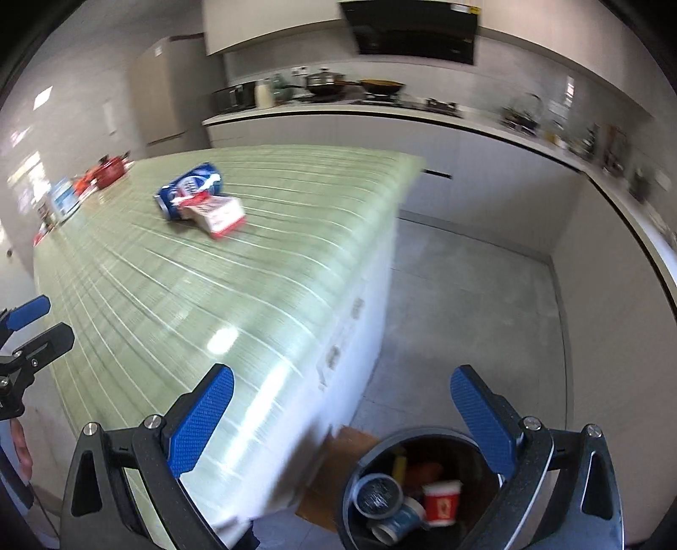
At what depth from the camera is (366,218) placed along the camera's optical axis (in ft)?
1.06

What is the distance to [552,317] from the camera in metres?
1.16

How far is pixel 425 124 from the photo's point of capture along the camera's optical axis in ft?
3.98

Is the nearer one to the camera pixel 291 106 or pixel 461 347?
pixel 461 347

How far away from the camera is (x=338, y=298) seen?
0.26 metres

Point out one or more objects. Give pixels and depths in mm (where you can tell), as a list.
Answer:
- green striped table (210, 287): 242 mm
- black trash bin (422, 491)
- crushed blue can (186, 188): 322 mm

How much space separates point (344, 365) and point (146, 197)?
589 millimetres

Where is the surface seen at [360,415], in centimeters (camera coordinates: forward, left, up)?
(94.7, -7.9, -48.7)

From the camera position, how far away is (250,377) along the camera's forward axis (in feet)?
0.59

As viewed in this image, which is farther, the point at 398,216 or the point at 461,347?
the point at 398,216

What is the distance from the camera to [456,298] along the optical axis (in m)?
1.30

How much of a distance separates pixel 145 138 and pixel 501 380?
349.4 centimetres

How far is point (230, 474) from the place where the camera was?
14.1cm

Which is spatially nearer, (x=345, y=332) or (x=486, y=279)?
(x=345, y=332)

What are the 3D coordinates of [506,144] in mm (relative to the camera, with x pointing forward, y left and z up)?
(1067, -934, 835)

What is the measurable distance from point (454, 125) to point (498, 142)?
27.2 cm

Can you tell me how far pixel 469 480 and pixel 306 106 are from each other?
6.407 ft

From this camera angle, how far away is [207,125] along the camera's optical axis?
174.5 centimetres
